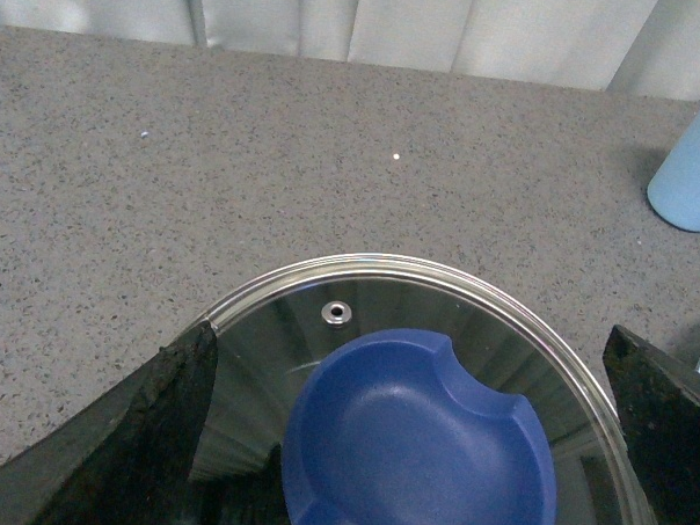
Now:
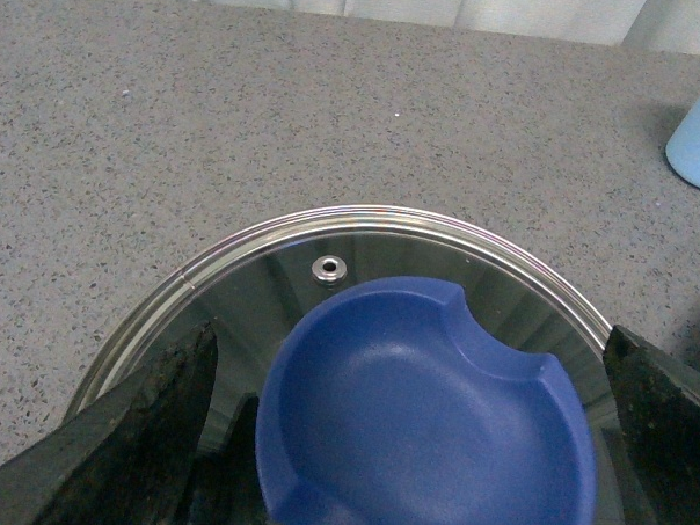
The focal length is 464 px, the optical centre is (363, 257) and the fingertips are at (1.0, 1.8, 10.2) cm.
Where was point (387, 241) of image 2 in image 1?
[387, 286]
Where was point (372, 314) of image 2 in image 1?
[375, 360]
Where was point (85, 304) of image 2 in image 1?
[106, 334]
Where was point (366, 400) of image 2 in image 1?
[370, 432]
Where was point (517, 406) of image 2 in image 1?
[494, 438]
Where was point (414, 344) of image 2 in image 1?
[409, 385]
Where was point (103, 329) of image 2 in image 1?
[124, 359]
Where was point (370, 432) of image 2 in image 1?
[373, 460]
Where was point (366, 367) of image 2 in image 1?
[370, 405]
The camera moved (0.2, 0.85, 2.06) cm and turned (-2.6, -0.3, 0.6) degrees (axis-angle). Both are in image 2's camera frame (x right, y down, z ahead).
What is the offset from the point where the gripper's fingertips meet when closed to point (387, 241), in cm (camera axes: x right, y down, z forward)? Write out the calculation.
Match in image 1: (387, 286)
Lens distortion: small
With the camera's turn undone = (387, 286) rotated by (2.6, 0.3, -0.6) degrees = (390, 265)
Disparity in y = 265 - 241 = 24 px
Pixels from centre = 265 - 257 = 8 px
Depth = (focal length · move down - pixels from centre · move ahead) / disparity = (464 · 0.85 - 8 · 2.06) / 24 = (394.4 - 16.48) / 24 = 377.92 / 24 = 15.7 cm
Right of the camera = (x - centre x) · depth / focal length = (387 - 363) · 15.7 / 464 = 0.8 cm
Down from the camera = (y - centre y) · depth / focal length = (241 - 257) · 15.7 / 464 = -0.5 cm
From the fingertips = (right, down, depth) - fingertips = (0.8, -0.5, 15.7) - (1.0, 1.8, 10.2) = (-0.2, -2.3, 5.5) cm
Between the fingers? no
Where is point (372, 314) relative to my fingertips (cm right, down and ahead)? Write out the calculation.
Match in image 1: (375, 360)
Lens distortion: small
With the camera's turn undone = (375, 360) rotated by (2.6, 0.3, -0.6) degrees = (378, 338)
Disparity in y = 338 - 314 = 24 px
Pixels from centre = 338 - 257 = 81 px
Depth = (focal length · move down - pixels from centre · move ahead) / disparity = (464 · 0.85 - 81 · 2.06) / 24 = (394.4 - 166.86) / 24 = 227.54 / 24 = 9.5 cm
Right of the camera = (x - centre x) · depth / focal length = (372 - 363) · 9.5 / 464 = 0.2 cm
Down from the camera = (y - centre y) · depth / focal length = (314 - 257) · 9.5 / 464 = 1.2 cm
From the fingertips = (right, down, depth) - fingertips = (0.2, 1.2, 9.5) - (1.0, 1.8, 10.2) = (-0.8, -0.6, -0.7) cm
Between the fingers? yes
